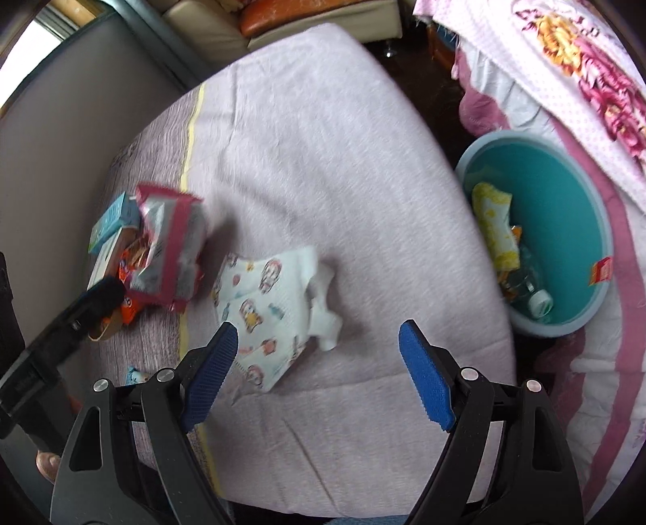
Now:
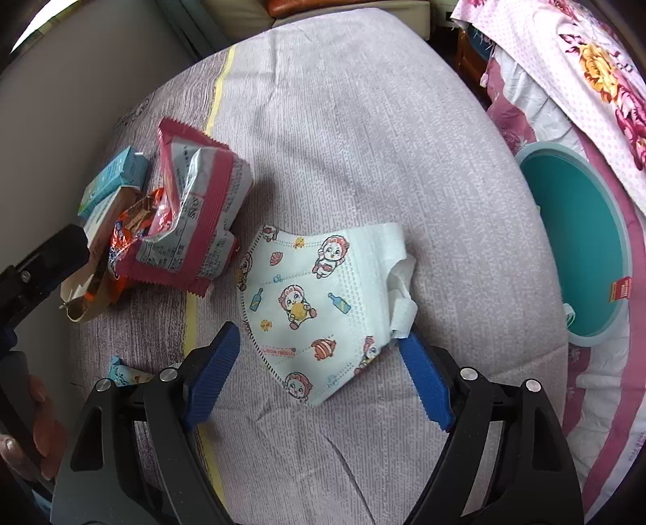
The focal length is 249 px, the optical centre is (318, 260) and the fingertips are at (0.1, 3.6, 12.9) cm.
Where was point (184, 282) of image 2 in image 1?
[167, 303]
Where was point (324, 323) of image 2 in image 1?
[268, 327]
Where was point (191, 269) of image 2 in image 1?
[167, 293]
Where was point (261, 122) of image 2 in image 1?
[223, 165]
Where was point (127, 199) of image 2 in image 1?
[127, 238]
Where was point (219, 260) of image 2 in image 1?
[188, 285]
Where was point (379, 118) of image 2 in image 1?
[315, 147]
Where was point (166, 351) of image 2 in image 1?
[168, 357]
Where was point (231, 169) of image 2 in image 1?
[187, 216]
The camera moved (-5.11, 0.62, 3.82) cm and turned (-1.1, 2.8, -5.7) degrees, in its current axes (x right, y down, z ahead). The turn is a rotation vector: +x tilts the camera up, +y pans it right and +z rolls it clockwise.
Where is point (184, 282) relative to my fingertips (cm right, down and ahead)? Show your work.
In image 1: (167, 303)
Lens distortion: too large to triangulate
Estimated depth ≈ 14.6 cm
Right of the camera ≈ -8.8 cm
Down from the camera ≈ 1.5 cm
Offset = (right, down, depth) − fingertips = (-8.8, 1.5, 14.6) − (0.1, 3.6, 12.9) = (-8.9, -2.1, 1.7) cm
Is that point where the fingertips would close? no
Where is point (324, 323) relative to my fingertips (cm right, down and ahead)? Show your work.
In image 1: (268, 327)
Lens distortion: small
Corrected for the turn = (268, 327) rotated by (1.1, -2.8, 5.7) degrees = (249, 317)
Disparity in x = 249 − 324 = -75 px
Pixels from centre = 249 − 318 = -69 px
Depth = (focal length × move right − pixels from centre × move ahead) ÷ disparity = (249 × (-5.11) − (-69) × 3.82) ÷ (-75) = (-1272.39 − (-263.58)) ÷ (-75) = -1008.81 ÷ (-75) = 13.5 cm
Right of the camera = (x − centre x) × depth ÷ focal length = (324 − 318) × 13.5 ÷ 249 = 0.3 cm
Down from the camera = (y − centre y) × depth ÷ focal length = (323 − 260) × 13.5 ÷ 249 = 3.4 cm
Offset = (right, down, depth) − fingertips = (0.3, 3.4, 13.5) − (0.1, 3.6, 12.9) = (0.2, -0.2, 0.6) cm
Is that point where the fingertips would close? maybe
